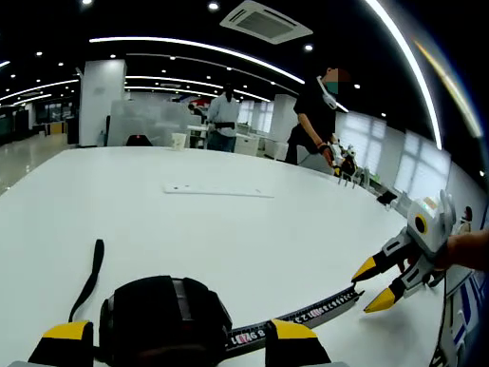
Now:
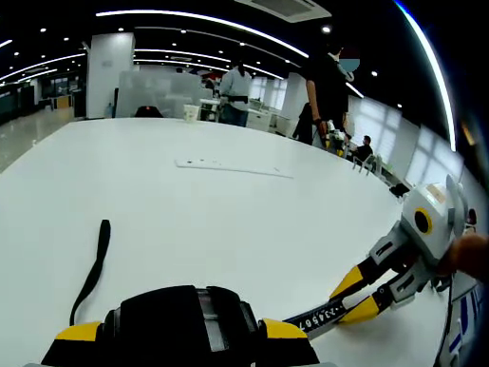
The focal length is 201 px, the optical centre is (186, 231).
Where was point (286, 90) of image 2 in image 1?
[273, 112]
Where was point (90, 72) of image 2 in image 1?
[83, 99]
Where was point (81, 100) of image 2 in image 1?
[74, 127]
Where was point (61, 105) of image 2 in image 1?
[54, 130]
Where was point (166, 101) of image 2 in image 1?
[156, 128]
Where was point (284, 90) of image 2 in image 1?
[271, 113]
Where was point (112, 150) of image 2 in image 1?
[105, 177]
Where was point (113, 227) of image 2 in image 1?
[106, 246]
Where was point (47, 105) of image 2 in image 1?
[40, 130]
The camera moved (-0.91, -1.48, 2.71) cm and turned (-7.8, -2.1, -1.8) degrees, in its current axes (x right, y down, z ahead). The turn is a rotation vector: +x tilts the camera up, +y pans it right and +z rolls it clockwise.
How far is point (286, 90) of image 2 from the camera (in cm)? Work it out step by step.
In image 1: (273, 112)
Lens distortion: too large to triangulate
Estimated depth ≈ 452.3 cm
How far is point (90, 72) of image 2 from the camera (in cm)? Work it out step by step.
In image 1: (83, 99)
Lens distortion: too large to triangulate
Estimated depth ≈ 314.8 cm
